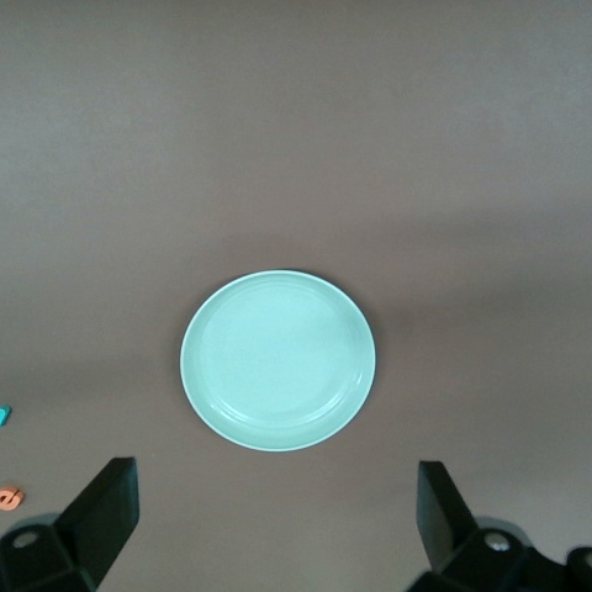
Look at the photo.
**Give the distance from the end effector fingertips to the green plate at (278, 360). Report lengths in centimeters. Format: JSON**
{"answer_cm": 34.4}

